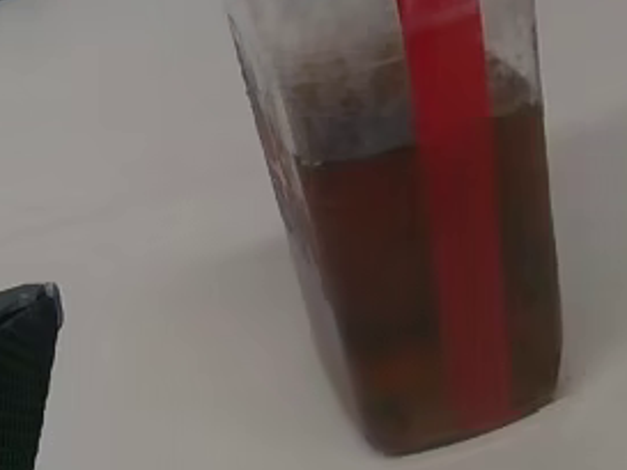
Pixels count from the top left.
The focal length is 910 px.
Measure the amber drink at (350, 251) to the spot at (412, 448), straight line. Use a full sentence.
The amber drink at (350, 251) and the spot at (412, 448) sit about 4.7 cm from each other.

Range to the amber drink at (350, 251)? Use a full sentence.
Along the camera's viewing axis, the amber drink at (350, 251) is 15.1 cm out.

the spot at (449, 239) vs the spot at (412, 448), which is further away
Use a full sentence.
For the spot at (449, 239) versus the spot at (412, 448), the deeper object is the spot at (412, 448).

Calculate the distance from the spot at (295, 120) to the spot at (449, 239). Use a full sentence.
The direct distance between the spot at (295, 120) and the spot at (449, 239) works out to 3.3 cm.

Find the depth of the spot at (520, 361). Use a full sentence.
In camera coordinates, the spot at (520, 361) has a depth of 16.8 cm.

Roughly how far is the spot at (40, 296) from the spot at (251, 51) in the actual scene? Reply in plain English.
Straight-line distance, the spot at (40, 296) to the spot at (251, 51): 6.0 cm.

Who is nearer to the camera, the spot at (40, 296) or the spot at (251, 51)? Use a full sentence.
Between the spot at (40, 296) and the spot at (251, 51), the one closer to the camera is the spot at (40, 296).

